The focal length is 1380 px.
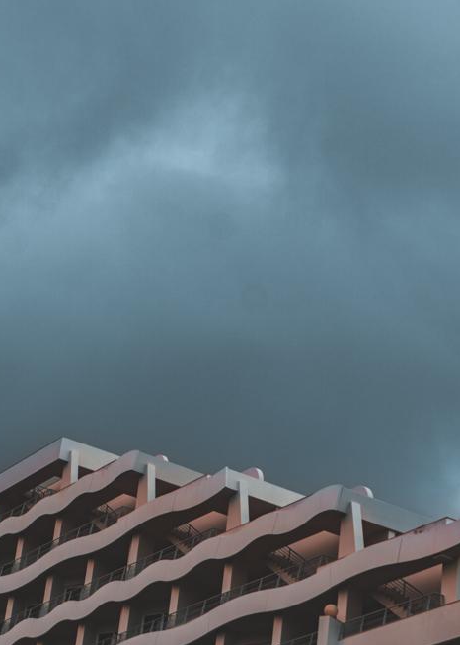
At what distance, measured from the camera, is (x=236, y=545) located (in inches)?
2221

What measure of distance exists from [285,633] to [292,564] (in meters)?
3.70

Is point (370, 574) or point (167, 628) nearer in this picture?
point (370, 574)

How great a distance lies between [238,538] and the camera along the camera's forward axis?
56.4 metres

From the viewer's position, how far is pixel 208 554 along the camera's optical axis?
57.5m

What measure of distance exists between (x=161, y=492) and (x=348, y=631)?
1769 centimetres

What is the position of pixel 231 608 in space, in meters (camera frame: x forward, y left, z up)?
(54.87, -0.06, -11.40)

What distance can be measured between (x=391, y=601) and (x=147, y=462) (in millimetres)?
17753

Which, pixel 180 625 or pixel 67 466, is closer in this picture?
pixel 180 625

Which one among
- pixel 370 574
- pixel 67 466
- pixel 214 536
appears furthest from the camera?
pixel 67 466

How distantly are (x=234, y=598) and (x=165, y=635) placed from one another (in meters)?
4.27

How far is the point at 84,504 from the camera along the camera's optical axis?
67.6 m

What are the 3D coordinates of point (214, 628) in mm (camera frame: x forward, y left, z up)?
(55487, 617, -12325)

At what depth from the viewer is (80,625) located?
64261mm

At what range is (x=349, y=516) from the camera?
176 ft

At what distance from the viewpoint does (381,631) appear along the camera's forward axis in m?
48.1

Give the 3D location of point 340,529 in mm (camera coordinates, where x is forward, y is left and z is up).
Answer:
(54018, -4312, -8126)

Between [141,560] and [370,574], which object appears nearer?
[370,574]

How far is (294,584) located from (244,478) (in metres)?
7.63

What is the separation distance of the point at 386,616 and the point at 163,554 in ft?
50.1

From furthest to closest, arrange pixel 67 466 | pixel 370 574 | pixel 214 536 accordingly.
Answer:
1. pixel 67 466
2. pixel 214 536
3. pixel 370 574

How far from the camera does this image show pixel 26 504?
244 ft

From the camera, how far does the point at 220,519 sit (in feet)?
203
